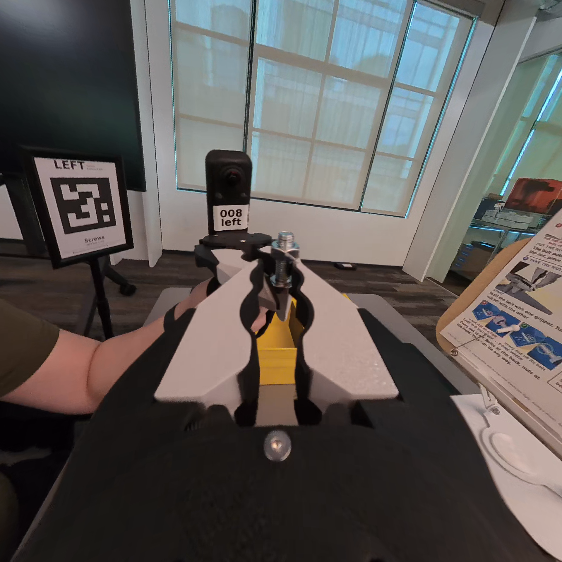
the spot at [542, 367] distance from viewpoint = 0.31 m
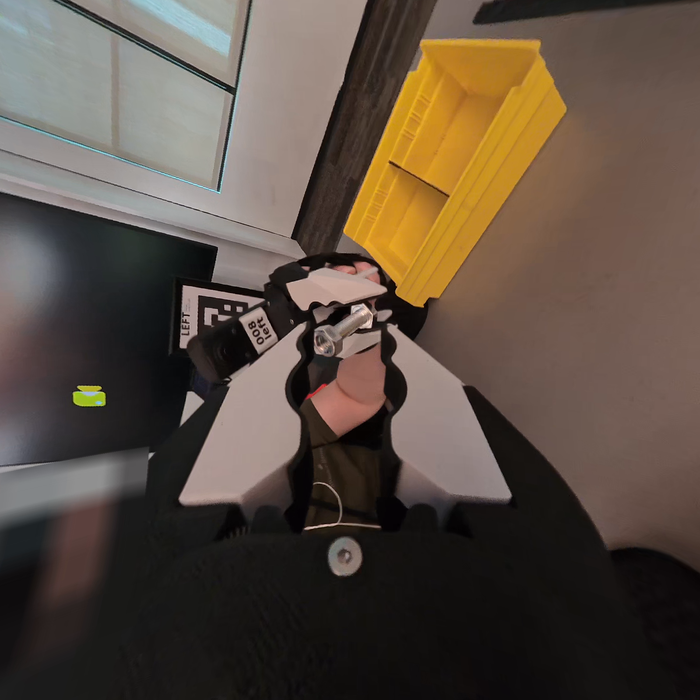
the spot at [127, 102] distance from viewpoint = 2.03 m
